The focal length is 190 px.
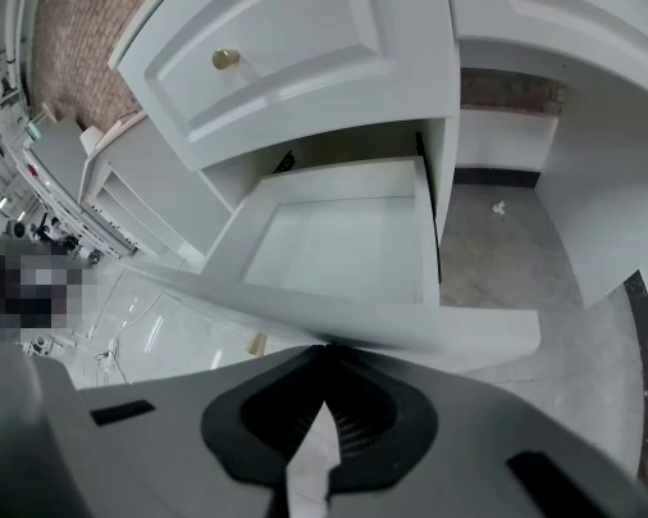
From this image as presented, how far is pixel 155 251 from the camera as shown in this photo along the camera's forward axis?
1.276 meters

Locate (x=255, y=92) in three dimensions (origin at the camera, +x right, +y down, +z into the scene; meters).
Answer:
(-0.074, -0.179, 0.164)

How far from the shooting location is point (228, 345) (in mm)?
688

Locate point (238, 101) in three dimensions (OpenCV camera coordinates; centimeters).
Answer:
(-9.8, -18.0, 17.5)

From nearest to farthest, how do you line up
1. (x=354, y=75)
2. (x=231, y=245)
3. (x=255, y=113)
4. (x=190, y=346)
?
(x=354, y=75), (x=255, y=113), (x=231, y=245), (x=190, y=346)

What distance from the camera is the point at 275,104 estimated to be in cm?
17.1

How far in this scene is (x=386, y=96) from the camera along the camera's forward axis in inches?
5.56

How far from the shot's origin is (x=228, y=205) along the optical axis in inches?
14.49

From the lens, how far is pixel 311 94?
0.509ft

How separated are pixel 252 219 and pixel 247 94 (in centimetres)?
24.4

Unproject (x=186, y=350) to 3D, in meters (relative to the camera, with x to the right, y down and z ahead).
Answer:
(-0.632, 0.424, 0.738)

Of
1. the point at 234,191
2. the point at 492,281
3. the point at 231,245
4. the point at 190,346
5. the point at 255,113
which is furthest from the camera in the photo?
the point at 190,346

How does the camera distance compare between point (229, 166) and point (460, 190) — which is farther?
point (460, 190)

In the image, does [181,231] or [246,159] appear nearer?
[246,159]

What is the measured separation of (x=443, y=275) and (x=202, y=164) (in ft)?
2.387

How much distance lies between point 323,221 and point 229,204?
0.649ft

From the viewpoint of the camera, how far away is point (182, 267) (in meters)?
1.088

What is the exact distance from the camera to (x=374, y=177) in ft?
1.077

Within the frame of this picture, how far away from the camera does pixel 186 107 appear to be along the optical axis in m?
0.182

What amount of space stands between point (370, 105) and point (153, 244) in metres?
1.776

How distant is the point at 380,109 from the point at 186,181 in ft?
3.072

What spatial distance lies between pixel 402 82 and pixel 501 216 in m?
0.823

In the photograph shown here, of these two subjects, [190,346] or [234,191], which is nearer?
[234,191]
